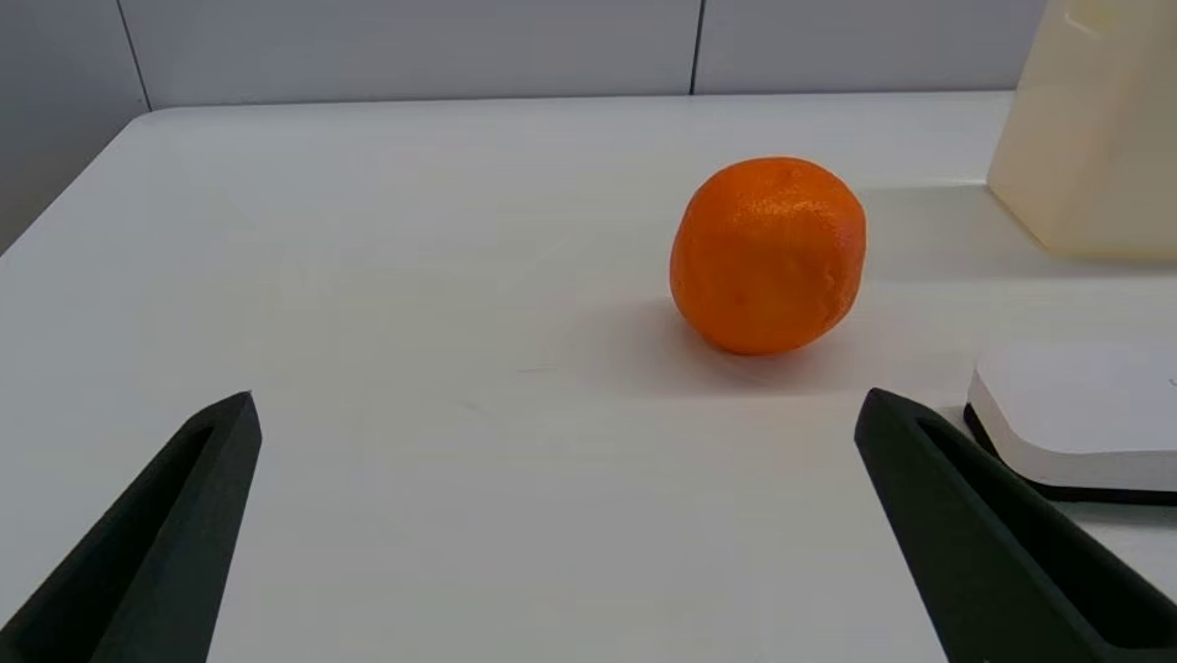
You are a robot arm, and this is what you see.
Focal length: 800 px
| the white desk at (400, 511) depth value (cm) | 27 |
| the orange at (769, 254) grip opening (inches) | 3 |
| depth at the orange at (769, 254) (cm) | 29 |
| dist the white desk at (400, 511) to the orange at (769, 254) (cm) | 16 |
